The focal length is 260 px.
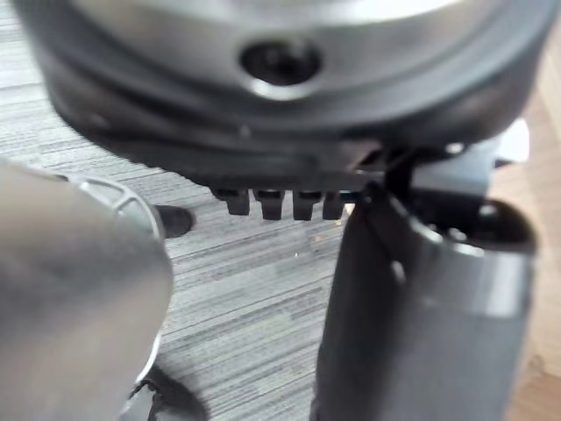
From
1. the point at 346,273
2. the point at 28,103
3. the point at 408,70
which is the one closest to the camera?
the point at 408,70

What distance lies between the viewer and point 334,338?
0.215 feet

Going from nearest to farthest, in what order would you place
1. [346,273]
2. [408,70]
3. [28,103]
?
1. [408,70]
2. [346,273]
3. [28,103]

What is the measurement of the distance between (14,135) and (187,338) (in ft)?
1.772

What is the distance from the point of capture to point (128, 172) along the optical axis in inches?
22.13

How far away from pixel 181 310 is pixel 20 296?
0.529 m

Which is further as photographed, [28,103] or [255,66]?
[28,103]

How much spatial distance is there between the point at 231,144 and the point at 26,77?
76.0cm

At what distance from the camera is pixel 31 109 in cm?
51.9

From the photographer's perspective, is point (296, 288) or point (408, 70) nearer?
point (408, 70)

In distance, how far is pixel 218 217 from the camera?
1.999ft

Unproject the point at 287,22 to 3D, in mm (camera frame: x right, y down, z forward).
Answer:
(-1, -30, 38)

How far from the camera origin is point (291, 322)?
0.651m

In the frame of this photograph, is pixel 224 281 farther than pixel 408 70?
Yes

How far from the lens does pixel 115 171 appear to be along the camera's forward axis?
556mm

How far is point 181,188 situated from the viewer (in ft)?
1.934

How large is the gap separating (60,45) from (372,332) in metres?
0.074

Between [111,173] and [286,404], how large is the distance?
2.180 ft

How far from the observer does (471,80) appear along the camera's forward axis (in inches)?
1.56

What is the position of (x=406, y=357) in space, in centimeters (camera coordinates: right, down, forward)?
(2.1, 2.4, 4.7)

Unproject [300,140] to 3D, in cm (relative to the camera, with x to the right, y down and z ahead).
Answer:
(0.2, -1.6, 5.0)

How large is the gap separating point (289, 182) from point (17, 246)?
11.8cm

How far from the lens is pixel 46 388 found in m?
0.100
